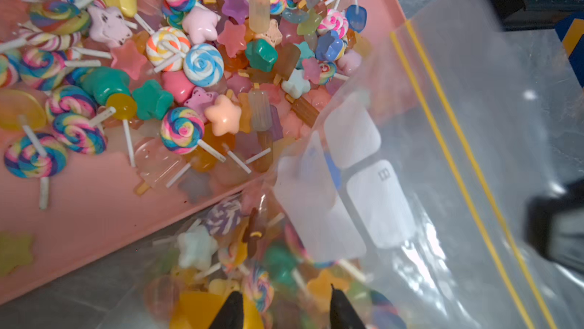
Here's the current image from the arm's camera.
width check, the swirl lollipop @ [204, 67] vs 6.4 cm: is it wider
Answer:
No.
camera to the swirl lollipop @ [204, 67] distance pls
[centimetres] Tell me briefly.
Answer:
Approximately 16.3 cm.
